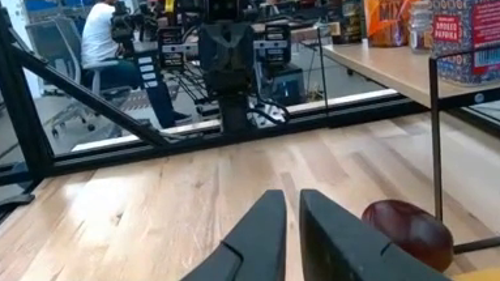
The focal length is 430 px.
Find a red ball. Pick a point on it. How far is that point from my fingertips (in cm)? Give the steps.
Where the fingertips would meet: at (295, 212), depth ≈ 10.9 cm
Red ball: at (409, 226), depth ≈ 33.3 cm
Ahead = object depth - fingertip depth = 33.3 - 10.9 = 22.4 cm
Right of the fingertips ≈ 11.2 cm
Down from the fingertips ≈ 4.9 cm
Distance = √(ahead² + right² + down²) = √(22.4² + 11.2² + 4.9²) = 25.5 cm
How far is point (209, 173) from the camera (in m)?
0.611
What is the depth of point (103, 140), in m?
0.779
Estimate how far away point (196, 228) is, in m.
0.473
